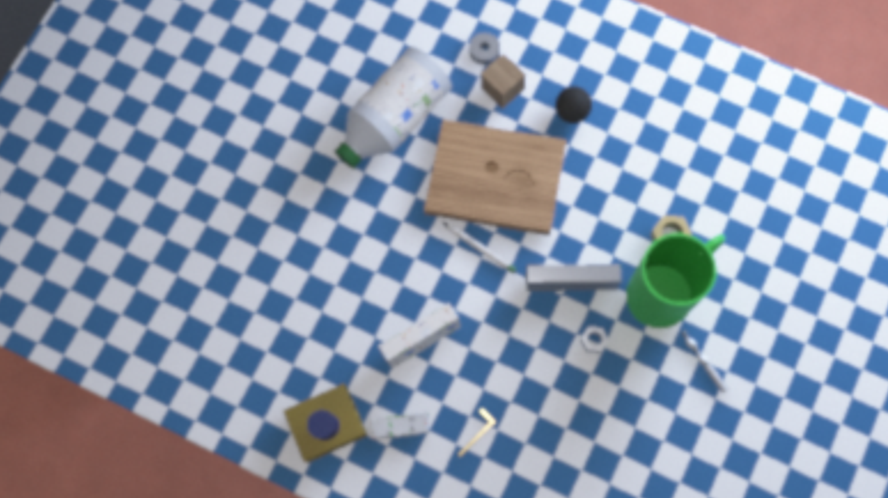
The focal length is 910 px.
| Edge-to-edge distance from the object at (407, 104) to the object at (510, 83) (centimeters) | 3.6 |
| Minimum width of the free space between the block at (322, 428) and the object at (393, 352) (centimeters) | 5.2 |
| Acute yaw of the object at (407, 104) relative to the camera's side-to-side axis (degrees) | 49 |
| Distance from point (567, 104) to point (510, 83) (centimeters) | 7.0 |
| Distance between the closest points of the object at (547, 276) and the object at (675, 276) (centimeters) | 1.1 |
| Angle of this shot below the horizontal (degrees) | 73 |
